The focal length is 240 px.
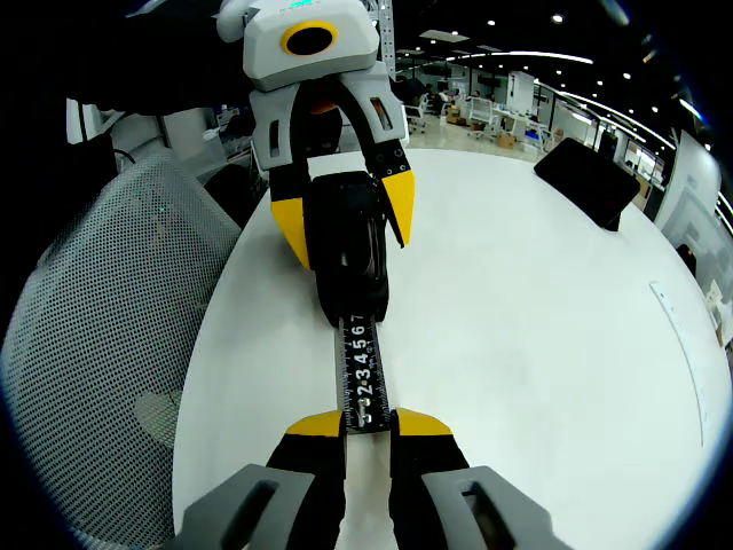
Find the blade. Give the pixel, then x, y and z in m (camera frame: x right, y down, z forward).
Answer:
[362,366], at (-0.004, 0.043, 0.133)

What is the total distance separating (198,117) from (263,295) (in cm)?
296.5

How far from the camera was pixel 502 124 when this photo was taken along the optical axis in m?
2.81

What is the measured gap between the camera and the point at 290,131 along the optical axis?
0.419 feet

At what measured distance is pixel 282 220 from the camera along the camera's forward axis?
147 millimetres

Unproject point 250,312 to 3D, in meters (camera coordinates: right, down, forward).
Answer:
(-0.098, 0.018, 0.183)

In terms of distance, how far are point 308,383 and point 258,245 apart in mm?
171

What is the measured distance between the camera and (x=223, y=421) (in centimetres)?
12.2

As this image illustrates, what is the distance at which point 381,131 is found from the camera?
0.12m

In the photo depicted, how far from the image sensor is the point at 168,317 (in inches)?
6.73

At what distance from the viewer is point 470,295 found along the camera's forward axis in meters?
0.18

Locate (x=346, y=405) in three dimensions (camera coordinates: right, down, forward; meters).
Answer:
(-0.012, 0.060, 0.118)

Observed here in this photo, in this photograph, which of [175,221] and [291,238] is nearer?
[291,238]

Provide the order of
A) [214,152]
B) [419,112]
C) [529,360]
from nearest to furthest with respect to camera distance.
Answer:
1. [529,360]
2. [214,152]
3. [419,112]

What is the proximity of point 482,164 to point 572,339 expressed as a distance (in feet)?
1.32

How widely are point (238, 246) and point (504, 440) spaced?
11.94 inches

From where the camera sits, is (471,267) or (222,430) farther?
(471,267)

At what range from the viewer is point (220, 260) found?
0.25 m
